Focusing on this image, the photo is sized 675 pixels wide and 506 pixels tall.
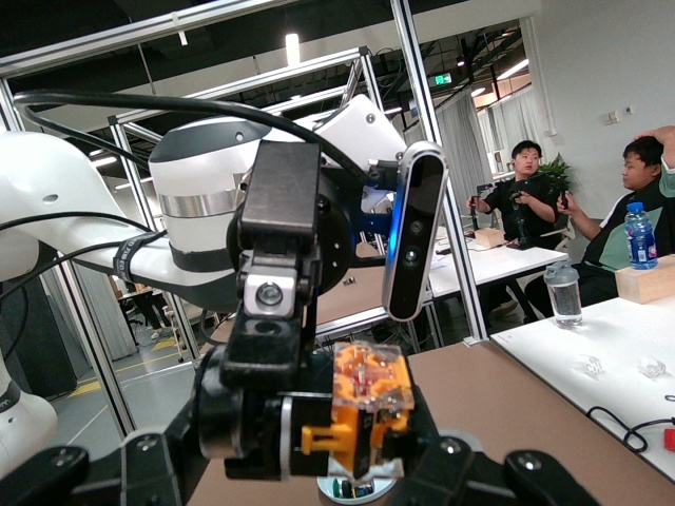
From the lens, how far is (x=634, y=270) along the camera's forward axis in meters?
1.295

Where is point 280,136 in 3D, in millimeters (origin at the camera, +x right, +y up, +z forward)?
(-41, 81, 278)

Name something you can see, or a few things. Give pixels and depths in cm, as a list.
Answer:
- switch (364, 412): 11.1 cm

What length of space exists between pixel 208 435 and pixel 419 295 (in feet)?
0.469

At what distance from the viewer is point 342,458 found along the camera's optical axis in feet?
0.379

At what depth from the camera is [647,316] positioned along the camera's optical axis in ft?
3.835

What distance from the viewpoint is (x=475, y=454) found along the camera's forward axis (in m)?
0.114

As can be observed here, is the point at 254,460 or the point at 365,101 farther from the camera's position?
the point at 365,101

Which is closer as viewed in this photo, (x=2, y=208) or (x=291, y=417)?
(x=291, y=417)

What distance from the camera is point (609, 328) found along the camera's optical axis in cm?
116.8

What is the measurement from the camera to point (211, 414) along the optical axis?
0.363ft

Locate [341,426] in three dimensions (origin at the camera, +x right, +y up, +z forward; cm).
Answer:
(0.0, -4.7, 11.2)

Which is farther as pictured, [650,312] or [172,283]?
[650,312]

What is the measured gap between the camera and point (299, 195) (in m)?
0.146

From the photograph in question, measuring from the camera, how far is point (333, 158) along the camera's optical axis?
0.202 metres

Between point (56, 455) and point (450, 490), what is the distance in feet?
0.332

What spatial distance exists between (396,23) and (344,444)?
134.2 centimetres

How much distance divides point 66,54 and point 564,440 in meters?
1.606
